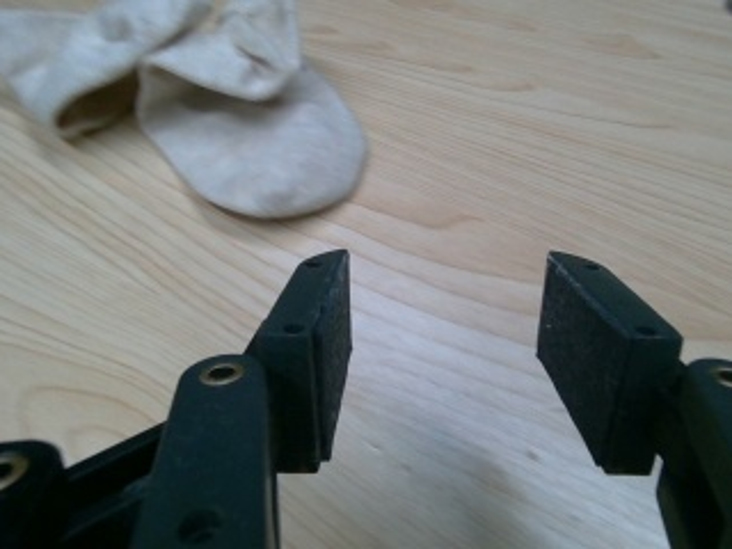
Determine the distance from point <122, 371> to point <424, 396>. Use centimeters. Leave out the unit. Answer: 8.8
How far from the camera would you say point <51, 250> is in centimeters? Leave out the unit. Answer: 18.3
Depth of point <232, 417> from the viewer in centimeters? Leave out the unit. Answer: 6.3
What's the camera's distance to point <705, 131> in centimeters? Leave out the unit. Answer: 20.7
Looking at this photo, is point <424, 396> farther from the camera than point <490, 195>? Reply YES or NO. Answer: NO
What's the depth to point <122, 371> in centimeters? Leave out the unit. Answer: 15.0
If I'm looking through this camera, how far away is point <140, 378> in centimeters? Leave out the unit. Answer: 14.8
Distance, point <232, 417> to point <705, 131> in centimeters? Leave out the unit. Answer: 23.4
